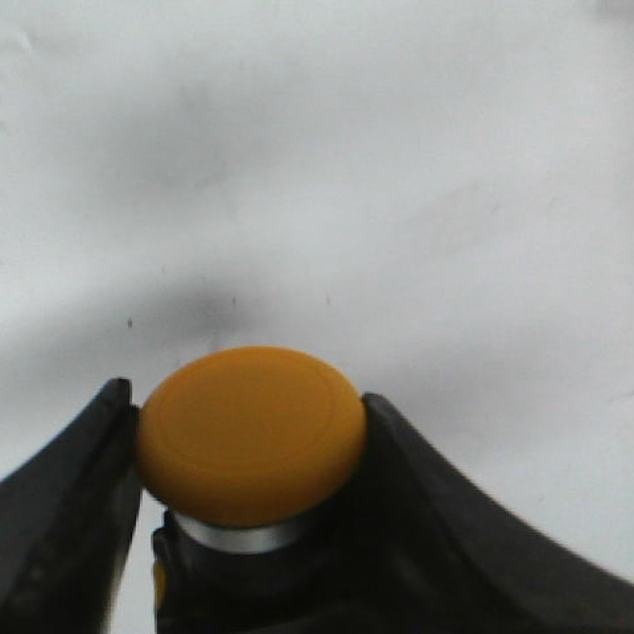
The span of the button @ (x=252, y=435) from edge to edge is 3.8cm.
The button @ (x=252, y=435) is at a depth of 10.5cm.
